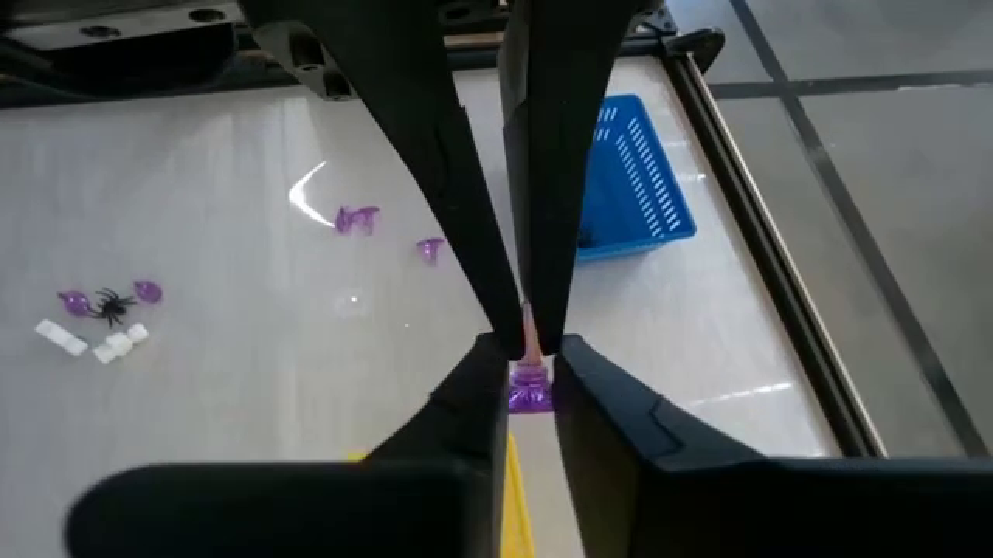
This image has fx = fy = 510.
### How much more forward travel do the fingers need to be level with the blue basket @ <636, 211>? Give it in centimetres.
approximately 37.8 centimetres

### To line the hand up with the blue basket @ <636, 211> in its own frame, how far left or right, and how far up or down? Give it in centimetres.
12.5 centimetres to the right / 5.5 centimetres down

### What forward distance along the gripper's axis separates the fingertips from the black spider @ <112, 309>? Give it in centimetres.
approximately 25.6 centimetres

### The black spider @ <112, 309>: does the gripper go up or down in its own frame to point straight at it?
down

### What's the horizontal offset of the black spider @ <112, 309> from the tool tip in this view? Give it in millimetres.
306 millimetres to the left

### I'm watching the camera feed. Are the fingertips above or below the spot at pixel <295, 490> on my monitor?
above

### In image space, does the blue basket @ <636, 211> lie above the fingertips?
yes

